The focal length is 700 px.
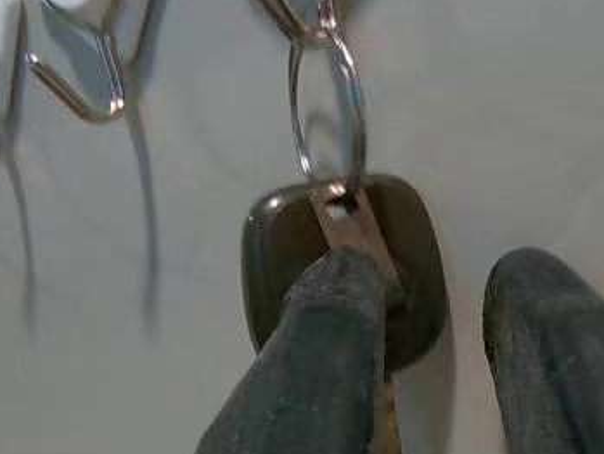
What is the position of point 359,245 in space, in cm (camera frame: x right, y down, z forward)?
(1.0, 0.3, 12.2)

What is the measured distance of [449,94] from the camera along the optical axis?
113mm

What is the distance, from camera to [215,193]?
0.158 meters

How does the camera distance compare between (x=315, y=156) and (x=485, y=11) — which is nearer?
(x=485, y=11)

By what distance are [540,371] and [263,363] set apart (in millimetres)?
30

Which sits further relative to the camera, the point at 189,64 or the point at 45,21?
the point at 45,21

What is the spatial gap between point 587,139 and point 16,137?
167mm

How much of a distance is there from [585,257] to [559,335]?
0.030m

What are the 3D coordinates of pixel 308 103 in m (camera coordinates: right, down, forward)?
(0.002, -0.023, 0.134)

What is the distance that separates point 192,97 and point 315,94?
3.6 cm

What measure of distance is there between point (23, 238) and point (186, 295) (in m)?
0.075

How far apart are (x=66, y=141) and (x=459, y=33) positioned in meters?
0.121

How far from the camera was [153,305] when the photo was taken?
7.26 inches

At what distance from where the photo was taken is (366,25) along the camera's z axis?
0.398ft

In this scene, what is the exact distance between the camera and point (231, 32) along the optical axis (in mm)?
144

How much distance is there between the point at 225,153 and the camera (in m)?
0.153

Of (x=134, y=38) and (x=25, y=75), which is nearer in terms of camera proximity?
(x=134, y=38)

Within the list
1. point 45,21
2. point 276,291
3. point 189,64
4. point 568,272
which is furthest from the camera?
point 45,21

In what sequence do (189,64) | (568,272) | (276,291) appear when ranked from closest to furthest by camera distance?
1. (568,272)
2. (276,291)
3. (189,64)

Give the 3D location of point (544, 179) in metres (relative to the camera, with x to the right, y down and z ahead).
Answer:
(0.038, -0.007, 0.105)

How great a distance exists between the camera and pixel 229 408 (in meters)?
0.071

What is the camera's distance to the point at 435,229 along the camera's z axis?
121 mm

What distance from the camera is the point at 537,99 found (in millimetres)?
103
